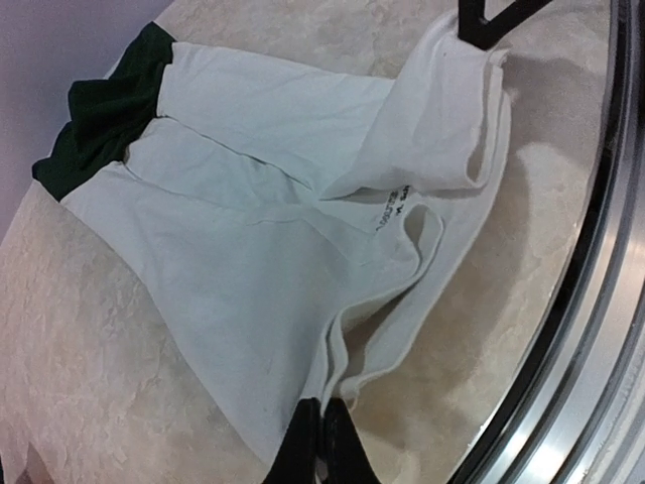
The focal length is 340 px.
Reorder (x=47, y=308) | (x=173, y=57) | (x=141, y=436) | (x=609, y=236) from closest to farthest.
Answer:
(x=609, y=236), (x=141, y=436), (x=47, y=308), (x=173, y=57)

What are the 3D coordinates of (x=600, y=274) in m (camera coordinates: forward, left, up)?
(0.159, -0.169, -0.023)

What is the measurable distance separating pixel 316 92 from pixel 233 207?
0.117 meters

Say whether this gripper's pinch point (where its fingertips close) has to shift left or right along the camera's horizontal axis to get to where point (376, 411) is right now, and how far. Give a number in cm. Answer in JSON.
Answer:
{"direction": "right", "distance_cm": 3.2}

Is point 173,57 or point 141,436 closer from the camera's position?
point 141,436

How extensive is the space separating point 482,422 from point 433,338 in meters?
0.058

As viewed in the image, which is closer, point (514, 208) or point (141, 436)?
point (514, 208)

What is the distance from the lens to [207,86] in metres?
0.321

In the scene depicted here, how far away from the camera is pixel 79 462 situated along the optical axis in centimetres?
22.9

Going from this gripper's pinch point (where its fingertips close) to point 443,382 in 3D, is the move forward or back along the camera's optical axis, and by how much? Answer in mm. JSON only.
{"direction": "forward", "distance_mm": 80}

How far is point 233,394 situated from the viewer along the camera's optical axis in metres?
0.197

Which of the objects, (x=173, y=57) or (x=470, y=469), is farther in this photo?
(x=173, y=57)

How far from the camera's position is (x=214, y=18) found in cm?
41.7

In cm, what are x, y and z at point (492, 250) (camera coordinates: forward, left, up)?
(18.9, -10.4, -0.8)

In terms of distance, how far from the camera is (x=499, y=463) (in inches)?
5.63

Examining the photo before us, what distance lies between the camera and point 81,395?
10.06 inches

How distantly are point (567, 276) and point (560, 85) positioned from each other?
6.19 inches

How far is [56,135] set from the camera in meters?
0.483

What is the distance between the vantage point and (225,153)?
11.34 inches

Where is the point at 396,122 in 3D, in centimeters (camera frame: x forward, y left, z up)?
(17.1, -4.0, 6.0)

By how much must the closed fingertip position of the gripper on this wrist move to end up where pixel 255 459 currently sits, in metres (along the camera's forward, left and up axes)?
(-0.031, 0.014, 0.005)

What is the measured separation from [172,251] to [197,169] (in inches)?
3.22

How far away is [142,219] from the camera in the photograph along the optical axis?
0.289 meters

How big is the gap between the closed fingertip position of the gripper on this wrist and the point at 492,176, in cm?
11.7

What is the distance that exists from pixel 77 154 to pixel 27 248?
16.4 cm

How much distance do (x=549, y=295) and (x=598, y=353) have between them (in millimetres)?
47

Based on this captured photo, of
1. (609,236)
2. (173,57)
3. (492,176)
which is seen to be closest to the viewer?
(492,176)
